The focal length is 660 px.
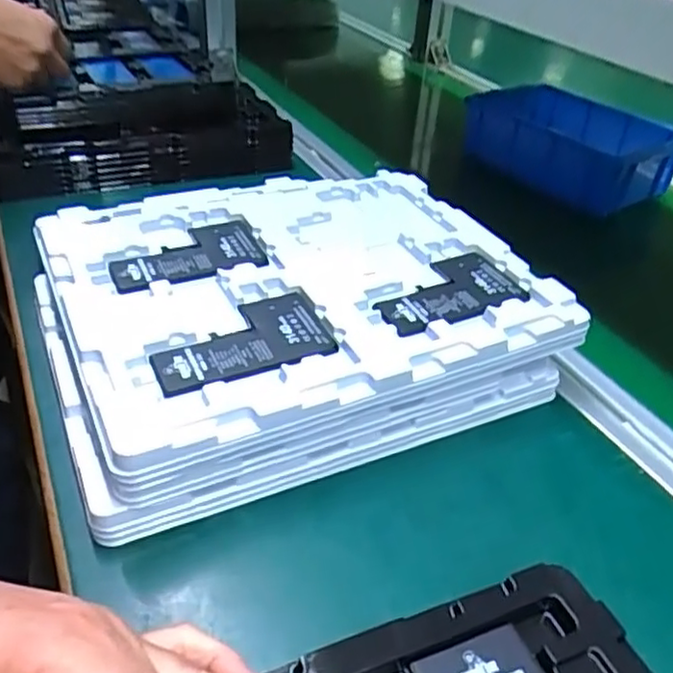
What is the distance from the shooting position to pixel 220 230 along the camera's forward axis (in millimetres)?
452

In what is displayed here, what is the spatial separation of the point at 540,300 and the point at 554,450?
0.09 meters

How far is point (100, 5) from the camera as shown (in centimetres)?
100.6

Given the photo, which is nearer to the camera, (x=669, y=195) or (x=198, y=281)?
(x=198, y=281)

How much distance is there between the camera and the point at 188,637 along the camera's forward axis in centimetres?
25.8

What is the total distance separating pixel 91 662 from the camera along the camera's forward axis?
201mm

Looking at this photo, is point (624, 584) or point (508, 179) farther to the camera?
point (508, 179)

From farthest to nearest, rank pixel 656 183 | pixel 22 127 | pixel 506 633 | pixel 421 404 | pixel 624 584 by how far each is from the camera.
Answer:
1. pixel 656 183
2. pixel 22 127
3. pixel 421 404
4. pixel 624 584
5. pixel 506 633

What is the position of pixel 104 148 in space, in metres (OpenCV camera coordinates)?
(-0.201, -0.163, 0.571)

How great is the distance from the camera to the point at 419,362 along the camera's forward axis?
353 mm

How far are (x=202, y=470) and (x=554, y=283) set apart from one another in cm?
24.2

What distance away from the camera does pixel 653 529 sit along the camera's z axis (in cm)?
34.2

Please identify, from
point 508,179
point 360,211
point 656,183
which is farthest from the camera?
point 508,179

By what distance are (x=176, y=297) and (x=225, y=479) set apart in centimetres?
12.0

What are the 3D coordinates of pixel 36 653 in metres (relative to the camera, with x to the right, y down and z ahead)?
(-0.091, 0.096, 0.199)

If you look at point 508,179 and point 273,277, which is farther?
point 508,179

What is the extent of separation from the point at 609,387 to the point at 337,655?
23.5 centimetres

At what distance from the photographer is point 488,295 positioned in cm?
40.6

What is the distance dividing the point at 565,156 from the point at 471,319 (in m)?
0.35

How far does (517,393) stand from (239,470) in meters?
0.18

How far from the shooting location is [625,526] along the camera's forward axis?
342 mm

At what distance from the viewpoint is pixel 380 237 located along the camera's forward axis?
18.20 inches

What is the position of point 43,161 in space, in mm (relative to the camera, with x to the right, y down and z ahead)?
(-255, -153, 573)
